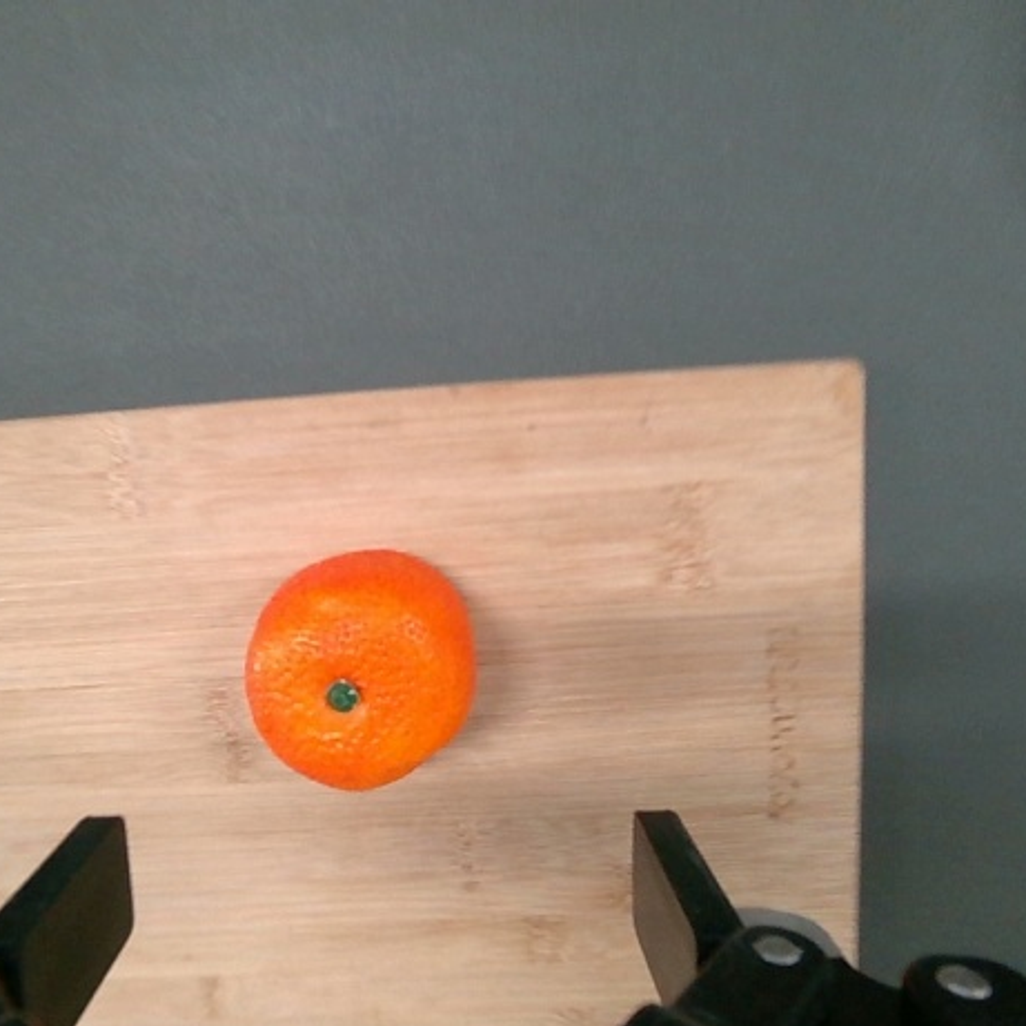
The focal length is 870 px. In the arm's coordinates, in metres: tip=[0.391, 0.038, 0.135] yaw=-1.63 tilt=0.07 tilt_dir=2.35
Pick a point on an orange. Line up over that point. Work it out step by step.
Orange: pixel (361, 666)
Going straight down, the gripper lands at: (414, 728)
Error right in the image ~ -0.014 m
Error up in the image ~ 0.018 m
Image right, in the arm's axes = (cos(yaw), sin(yaw)) = (cos(-1.63), sin(-1.63)) = (-0.059, -0.998)
Image up, in the arm's axes = (-sin(yaw), cos(yaw)) = (0.998, -0.059)
Move = error right * image right + error up * image up = -0.014 * (-0.059, -0.998) + 0.018 * (0.998, -0.059) = (0.019, 0.013) m
Goal = tip + move = (0.391, 0.038) + (0.019, 0.013) = (0.410, 0.051) m
Distance to move = sqrt(0.019**2 + 0.013**2) = 0.023 m
Lined up before the move (within 0.02 m)? 0.023 >= 0.02, so no
